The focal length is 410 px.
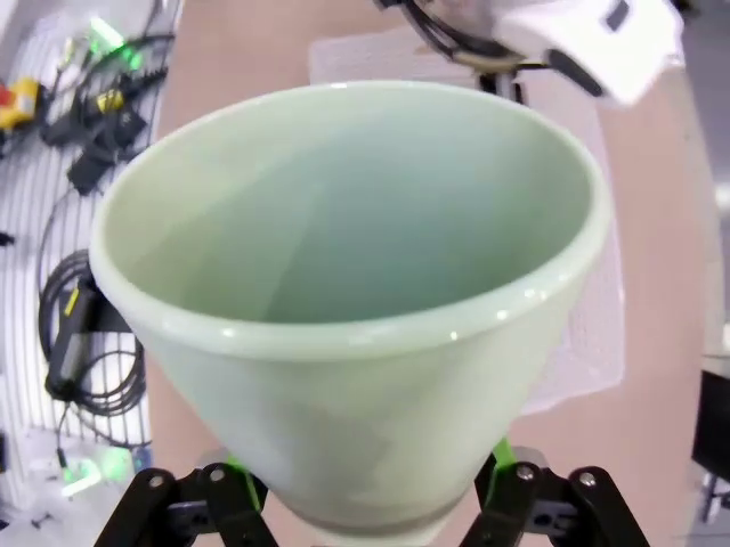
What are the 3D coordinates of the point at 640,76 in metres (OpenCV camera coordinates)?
(0.112, -0.087, 0.130)

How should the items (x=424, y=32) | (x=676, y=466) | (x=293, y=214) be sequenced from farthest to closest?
(x=676, y=466) > (x=424, y=32) > (x=293, y=214)

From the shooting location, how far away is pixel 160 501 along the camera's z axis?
0.080m

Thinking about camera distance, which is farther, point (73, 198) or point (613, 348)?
point (73, 198)

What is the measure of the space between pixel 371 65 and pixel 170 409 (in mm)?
385

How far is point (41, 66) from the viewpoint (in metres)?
0.506

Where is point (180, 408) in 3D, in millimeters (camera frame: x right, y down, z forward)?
(-179, 117, 353)

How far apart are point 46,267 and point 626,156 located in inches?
31.15

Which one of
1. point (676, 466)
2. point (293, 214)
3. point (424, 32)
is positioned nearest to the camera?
point (293, 214)

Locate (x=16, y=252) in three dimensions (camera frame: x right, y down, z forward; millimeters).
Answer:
(-585, -55, 505)

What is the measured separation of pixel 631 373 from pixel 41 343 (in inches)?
30.46

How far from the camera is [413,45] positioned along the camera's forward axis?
36.7 cm

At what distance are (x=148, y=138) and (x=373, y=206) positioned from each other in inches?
20.77

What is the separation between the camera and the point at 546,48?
13.4 centimetres

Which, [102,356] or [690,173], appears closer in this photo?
[690,173]

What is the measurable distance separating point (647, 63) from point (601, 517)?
0.168 m

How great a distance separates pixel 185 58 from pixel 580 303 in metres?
0.475

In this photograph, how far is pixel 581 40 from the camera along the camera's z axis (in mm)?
124

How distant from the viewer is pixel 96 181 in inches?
19.78

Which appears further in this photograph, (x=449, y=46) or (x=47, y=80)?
(x=47, y=80)

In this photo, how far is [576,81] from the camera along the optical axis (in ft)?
0.473

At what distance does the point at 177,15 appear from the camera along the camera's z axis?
1.681 feet

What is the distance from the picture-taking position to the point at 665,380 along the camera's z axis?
350mm
